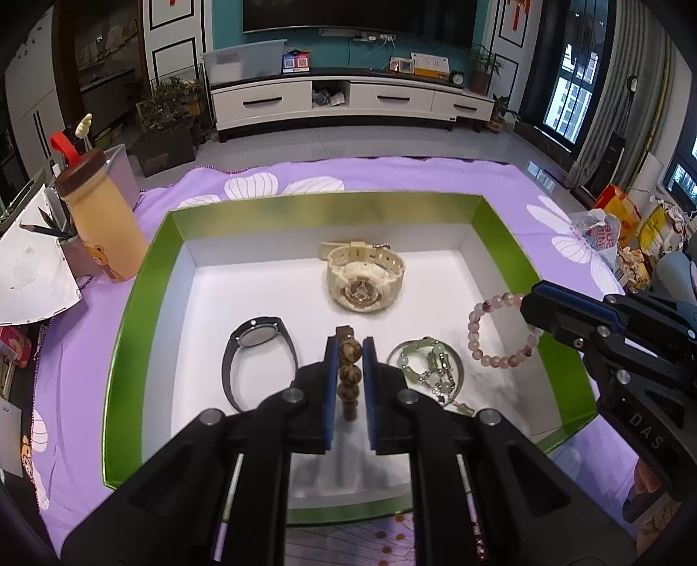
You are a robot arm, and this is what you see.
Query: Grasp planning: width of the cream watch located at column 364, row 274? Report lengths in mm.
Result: 58mm
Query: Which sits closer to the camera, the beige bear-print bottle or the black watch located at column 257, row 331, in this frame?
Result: the black watch
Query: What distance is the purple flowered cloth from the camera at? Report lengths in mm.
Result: 339mm
